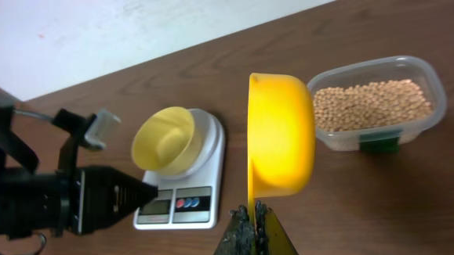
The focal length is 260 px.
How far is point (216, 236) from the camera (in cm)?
37.5
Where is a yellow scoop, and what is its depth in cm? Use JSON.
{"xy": [281, 120], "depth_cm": 9.9}
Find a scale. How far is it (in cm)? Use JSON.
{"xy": [183, 208], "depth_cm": 40.0}
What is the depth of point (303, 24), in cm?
55.9
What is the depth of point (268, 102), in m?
0.102
